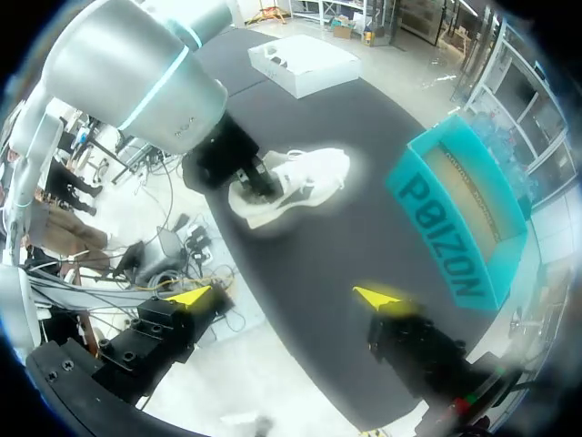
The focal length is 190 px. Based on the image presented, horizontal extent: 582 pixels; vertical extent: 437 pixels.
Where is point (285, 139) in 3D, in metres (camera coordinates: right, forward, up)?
(0.001, 0.503, 0.226)

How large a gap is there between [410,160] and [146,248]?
131.1 centimetres

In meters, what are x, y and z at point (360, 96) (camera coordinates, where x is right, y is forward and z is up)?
(0.264, 0.528, 0.434)

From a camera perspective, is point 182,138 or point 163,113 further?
point 182,138

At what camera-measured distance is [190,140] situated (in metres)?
0.154

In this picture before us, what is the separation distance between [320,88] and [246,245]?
0.569 meters

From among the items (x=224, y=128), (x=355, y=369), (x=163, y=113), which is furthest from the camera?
(x=355, y=369)

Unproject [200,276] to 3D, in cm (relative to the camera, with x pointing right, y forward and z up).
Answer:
(-52.3, 108.0, -34.4)

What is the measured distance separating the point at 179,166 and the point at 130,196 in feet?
2.349

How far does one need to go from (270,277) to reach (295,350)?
0.592ft

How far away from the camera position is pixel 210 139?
18.4cm

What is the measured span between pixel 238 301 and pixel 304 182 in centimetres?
90.5

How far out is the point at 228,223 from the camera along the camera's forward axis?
1.494ft

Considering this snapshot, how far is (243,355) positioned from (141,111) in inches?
52.38

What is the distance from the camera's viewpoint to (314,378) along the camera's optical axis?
0.326 meters

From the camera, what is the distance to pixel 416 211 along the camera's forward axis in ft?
1.175

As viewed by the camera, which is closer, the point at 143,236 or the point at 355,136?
the point at 355,136

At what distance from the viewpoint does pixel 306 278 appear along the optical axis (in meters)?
0.397

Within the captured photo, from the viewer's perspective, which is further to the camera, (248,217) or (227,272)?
(227,272)

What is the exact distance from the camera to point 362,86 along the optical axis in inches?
21.37

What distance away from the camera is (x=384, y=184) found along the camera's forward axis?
0.429 m

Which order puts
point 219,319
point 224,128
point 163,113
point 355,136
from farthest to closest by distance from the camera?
point 219,319, point 355,136, point 224,128, point 163,113

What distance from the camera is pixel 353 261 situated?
39.2 centimetres
